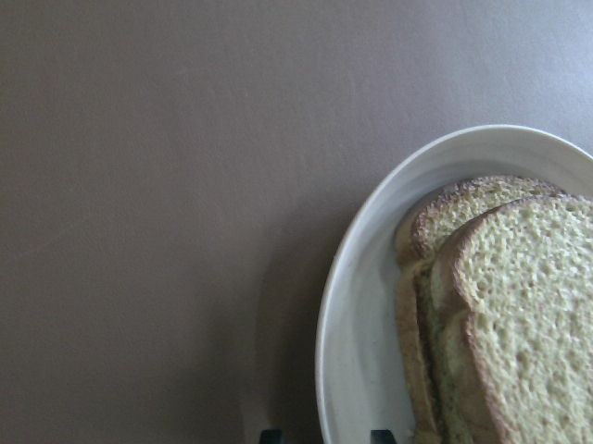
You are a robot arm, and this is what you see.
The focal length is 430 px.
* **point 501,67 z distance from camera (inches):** 9.1
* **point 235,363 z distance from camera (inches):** 6.5
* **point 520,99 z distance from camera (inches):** 9.2
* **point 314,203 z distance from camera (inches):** 7.3
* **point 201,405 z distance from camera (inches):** 6.3
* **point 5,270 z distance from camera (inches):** 5.6
